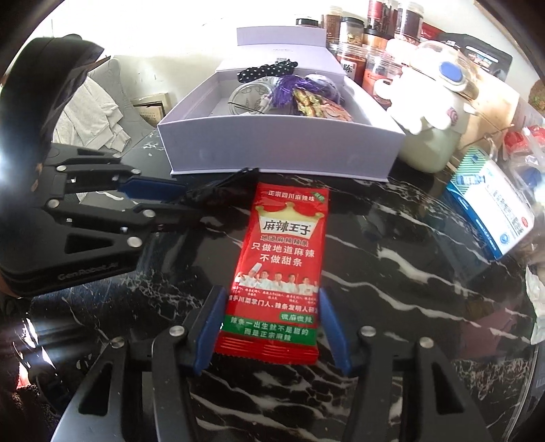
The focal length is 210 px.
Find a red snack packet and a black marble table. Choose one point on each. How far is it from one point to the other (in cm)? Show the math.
Red snack packet: pixel (282, 251), depth ≈ 13.6 cm
Black marble table: pixel (391, 272), depth ≈ 13.8 cm
Offset in the image plane ≈ 8.5 cm
Depth offset = 13.8 − 13.6 = 0.2 cm
Straight-line distance = √(offset in the image plane² + depth offset²) = √(8.5² + 0.2²) = 8.5 cm
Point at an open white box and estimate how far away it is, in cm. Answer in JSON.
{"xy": [272, 146], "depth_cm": 17.0}
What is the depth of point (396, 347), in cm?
6.6
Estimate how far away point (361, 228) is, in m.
0.160
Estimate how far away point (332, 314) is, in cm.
9.2
